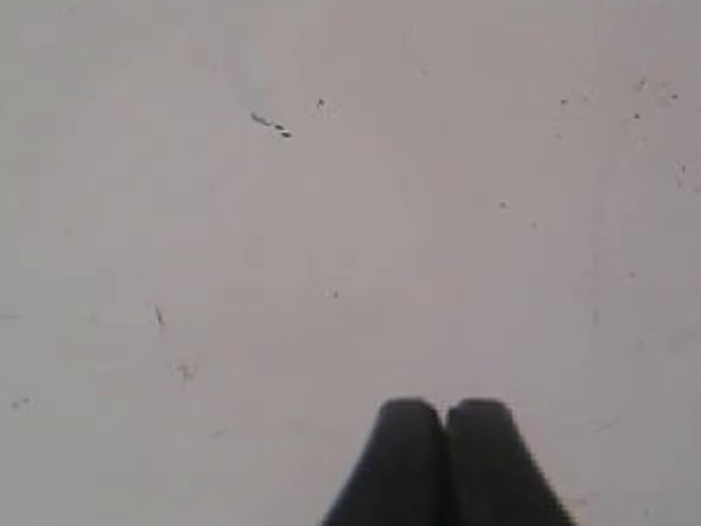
**Question:** How far into the scene is the spot at pixel (273, 24), counting from the camera in cm? A rough figure will do.
**Answer:** 34 centimeters.

**Question:** i need the depth for the spot at pixel (292, 185)
(in cm) A rough figure will do.
**Answer:** 30 centimeters.

**Question:** Give the depth of the spot at pixel (471, 378) relative to the camera. (in cm) A rough figure will do.
**Answer:** 26 centimeters.

